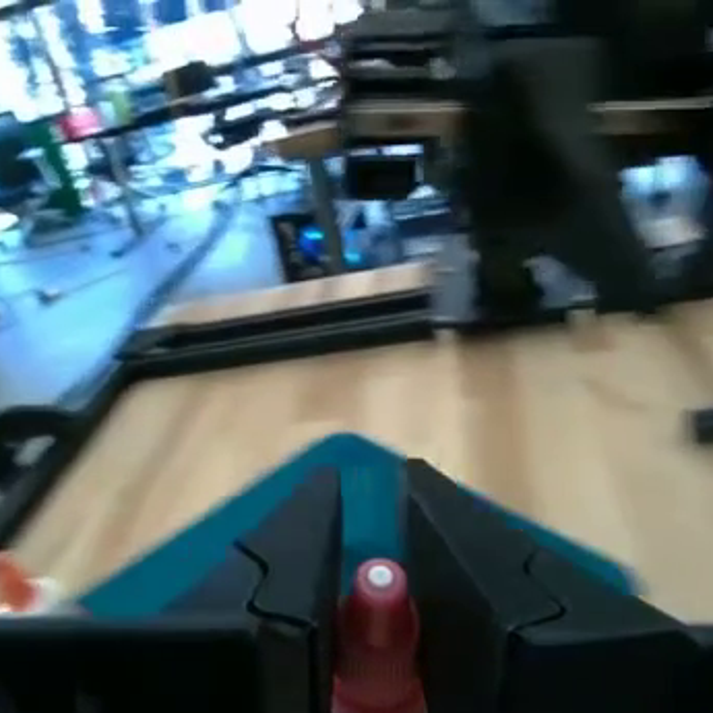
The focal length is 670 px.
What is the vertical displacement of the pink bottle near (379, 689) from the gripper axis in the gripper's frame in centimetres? down: 1.4 cm
